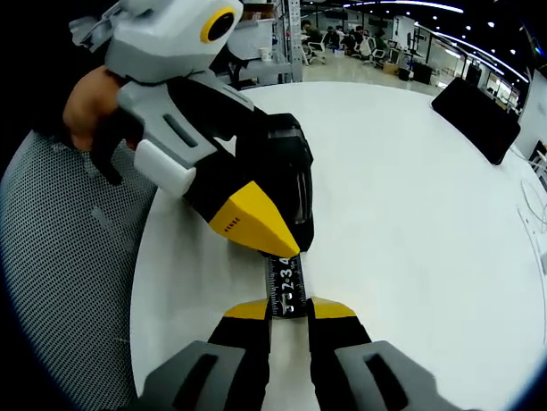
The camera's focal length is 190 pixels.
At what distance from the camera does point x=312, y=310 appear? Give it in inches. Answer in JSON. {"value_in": 3}
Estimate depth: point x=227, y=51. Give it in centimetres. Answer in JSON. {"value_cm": 72}
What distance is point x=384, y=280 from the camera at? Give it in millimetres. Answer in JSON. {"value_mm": 119}
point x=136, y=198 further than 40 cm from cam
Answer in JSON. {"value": false}
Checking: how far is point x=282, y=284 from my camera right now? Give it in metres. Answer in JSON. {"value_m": 0.12}
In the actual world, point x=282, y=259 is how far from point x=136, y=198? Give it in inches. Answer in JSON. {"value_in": 8}
